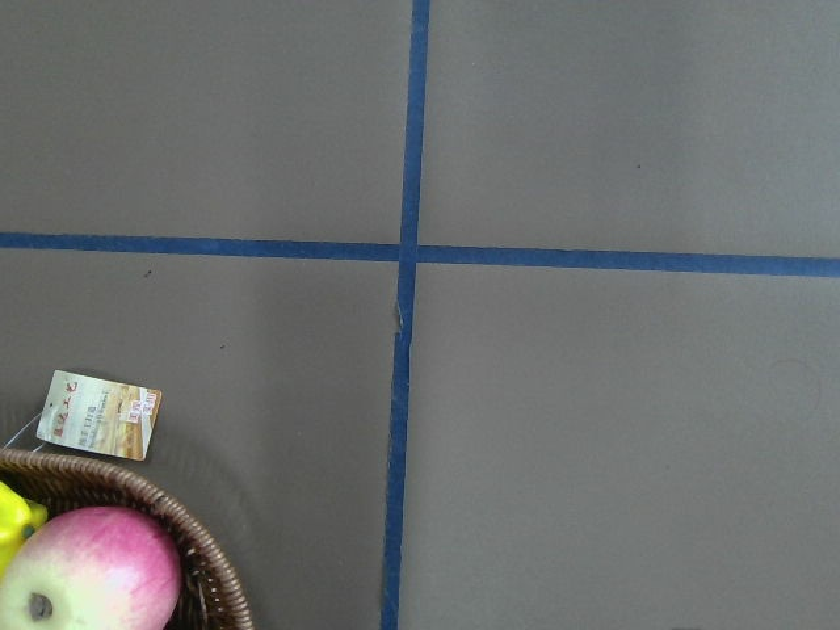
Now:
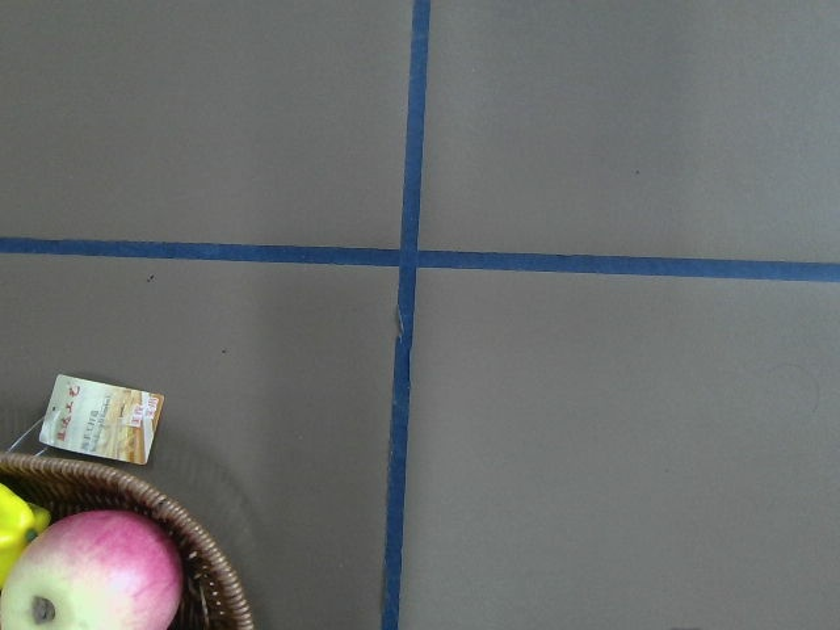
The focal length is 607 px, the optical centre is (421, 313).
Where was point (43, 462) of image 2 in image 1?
[41, 458]
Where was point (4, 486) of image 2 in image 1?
[2, 482]
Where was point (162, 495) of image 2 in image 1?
[159, 491]
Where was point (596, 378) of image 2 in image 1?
[597, 374]
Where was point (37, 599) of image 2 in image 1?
[34, 595]
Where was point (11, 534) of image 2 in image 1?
[8, 531]
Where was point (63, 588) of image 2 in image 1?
[61, 585]
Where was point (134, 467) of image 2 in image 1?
[132, 463]
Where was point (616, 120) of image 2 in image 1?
[617, 113]
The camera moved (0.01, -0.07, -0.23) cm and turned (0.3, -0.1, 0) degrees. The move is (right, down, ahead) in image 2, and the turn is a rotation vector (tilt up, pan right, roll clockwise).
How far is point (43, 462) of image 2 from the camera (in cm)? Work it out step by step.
Match in image 1: (41, 458)
Lens distortion: small
Without the rotation = (41, 458) rotated by (-0.3, 0.1, 0) degrees = (42, 461)
Disparity in x = 42 - 43 = -1 px, too small to triangulate
Depth ≈ 32.8 cm
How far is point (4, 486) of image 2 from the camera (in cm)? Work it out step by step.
Match in image 1: (2, 482)
Lens distortion: small
Without the rotation = (2, 482) rotated by (-0.3, 0.1, 0) degrees = (3, 485)
Disparity in x = 3 - 4 = -1 px, too small to triangulate
Depth ≈ 33.7 cm
